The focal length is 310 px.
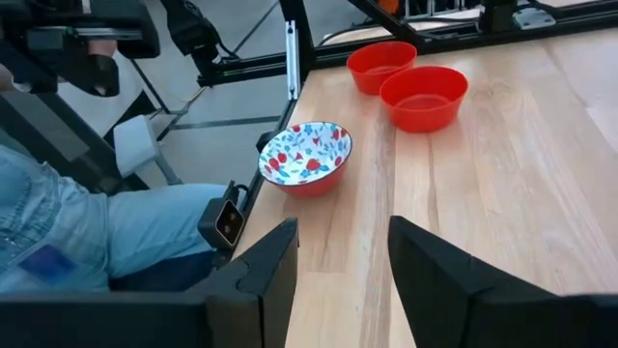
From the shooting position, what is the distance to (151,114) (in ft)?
8.73

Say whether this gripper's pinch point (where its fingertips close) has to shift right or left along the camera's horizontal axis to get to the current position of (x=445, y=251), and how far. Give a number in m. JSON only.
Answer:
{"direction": "right", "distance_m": 0.023}

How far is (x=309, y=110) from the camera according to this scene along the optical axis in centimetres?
55.9

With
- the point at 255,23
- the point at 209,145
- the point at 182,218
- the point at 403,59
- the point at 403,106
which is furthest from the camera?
the point at 255,23

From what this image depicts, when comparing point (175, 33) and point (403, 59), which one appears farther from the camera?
point (175, 33)

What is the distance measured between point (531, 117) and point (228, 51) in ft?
2.08

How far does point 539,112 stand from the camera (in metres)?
0.41

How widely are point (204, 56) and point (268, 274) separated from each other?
0.74 m

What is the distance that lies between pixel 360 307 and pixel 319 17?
124.72 inches

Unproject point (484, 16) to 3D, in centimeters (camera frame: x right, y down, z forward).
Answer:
(30.8, -28.2, 55.0)

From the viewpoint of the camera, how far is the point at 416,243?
0.08 meters

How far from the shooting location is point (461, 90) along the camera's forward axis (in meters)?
0.44

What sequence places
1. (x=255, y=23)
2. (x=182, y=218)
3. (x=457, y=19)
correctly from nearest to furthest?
1. (x=457, y=19)
2. (x=182, y=218)
3. (x=255, y=23)

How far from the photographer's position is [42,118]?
30.02 inches

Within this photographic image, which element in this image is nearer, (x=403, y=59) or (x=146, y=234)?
(x=403, y=59)

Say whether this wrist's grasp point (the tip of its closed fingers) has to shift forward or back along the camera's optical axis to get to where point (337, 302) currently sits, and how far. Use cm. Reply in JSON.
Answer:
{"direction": "forward", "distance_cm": 18.9}

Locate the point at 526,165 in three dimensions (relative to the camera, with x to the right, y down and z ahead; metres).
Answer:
(0.248, -0.012, 0.355)

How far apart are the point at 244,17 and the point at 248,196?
3841 mm

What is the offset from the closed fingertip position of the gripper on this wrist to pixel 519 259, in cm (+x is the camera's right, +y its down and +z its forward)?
(18.0, 5.8, 17.5)

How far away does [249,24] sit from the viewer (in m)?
3.50

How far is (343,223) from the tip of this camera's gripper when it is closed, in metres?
0.26

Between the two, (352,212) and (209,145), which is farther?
(209,145)

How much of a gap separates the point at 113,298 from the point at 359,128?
46.8 centimetres

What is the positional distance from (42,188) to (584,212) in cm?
84.8

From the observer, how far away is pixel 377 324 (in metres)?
0.28

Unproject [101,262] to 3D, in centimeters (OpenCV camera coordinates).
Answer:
(-46.9, 19.4, 69.4)

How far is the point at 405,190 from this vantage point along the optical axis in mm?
374
